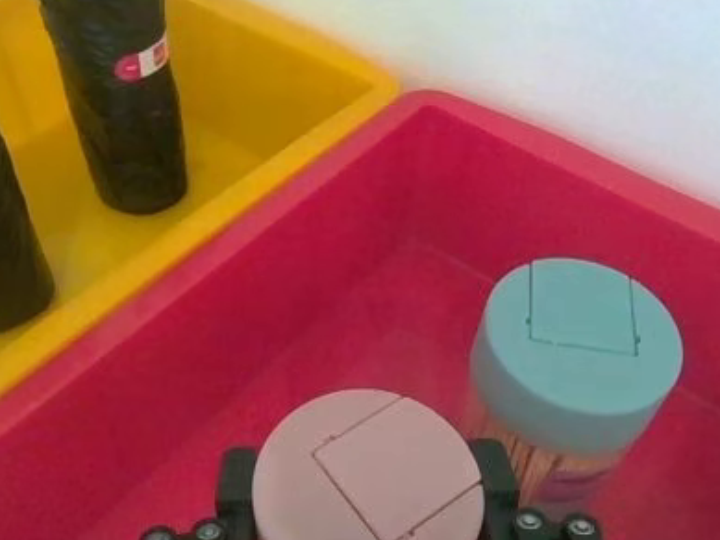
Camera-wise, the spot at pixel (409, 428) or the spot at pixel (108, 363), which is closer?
spot at pixel (409, 428)

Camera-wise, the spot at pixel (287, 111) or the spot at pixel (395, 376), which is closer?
spot at pixel (395, 376)

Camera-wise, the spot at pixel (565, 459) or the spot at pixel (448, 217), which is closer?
spot at pixel (565, 459)

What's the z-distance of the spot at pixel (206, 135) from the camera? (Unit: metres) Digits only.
0.352

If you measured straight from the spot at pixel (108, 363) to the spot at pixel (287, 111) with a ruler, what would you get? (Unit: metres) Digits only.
0.159

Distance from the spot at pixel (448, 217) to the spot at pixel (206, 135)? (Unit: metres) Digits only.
0.132

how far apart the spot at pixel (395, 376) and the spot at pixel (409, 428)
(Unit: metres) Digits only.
0.107

